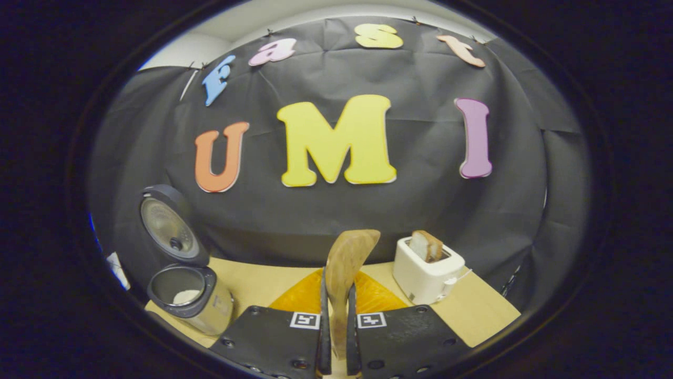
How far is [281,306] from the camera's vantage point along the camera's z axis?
7.8cm

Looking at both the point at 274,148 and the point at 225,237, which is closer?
the point at 274,148

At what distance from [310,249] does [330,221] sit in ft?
0.475

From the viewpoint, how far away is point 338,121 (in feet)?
1.474

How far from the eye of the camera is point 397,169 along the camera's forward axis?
45.3cm

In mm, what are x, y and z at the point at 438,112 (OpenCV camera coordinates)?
(318, -318, 379)

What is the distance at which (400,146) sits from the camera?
43.5cm

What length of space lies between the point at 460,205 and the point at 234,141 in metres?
0.829

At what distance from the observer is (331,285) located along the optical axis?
98 millimetres

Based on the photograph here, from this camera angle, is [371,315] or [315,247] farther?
[315,247]

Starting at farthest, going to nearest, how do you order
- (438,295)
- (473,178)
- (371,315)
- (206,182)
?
1. (206,182)
2. (473,178)
3. (438,295)
4. (371,315)

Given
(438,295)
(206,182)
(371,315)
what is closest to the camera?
(371,315)

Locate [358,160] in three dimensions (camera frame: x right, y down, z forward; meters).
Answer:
(0.069, -0.145, 0.467)

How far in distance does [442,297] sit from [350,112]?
0.621 metres

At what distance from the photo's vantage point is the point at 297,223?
0.545 metres

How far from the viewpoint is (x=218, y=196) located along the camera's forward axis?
1.870ft

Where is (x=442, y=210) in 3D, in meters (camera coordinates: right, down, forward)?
(0.345, 0.016, 0.471)

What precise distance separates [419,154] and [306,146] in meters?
0.329

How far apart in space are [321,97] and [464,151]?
47.6cm

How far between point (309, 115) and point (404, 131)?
28.6cm

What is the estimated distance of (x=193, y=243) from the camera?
11.06 inches

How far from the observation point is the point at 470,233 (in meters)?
0.489

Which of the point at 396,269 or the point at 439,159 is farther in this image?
the point at 396,269
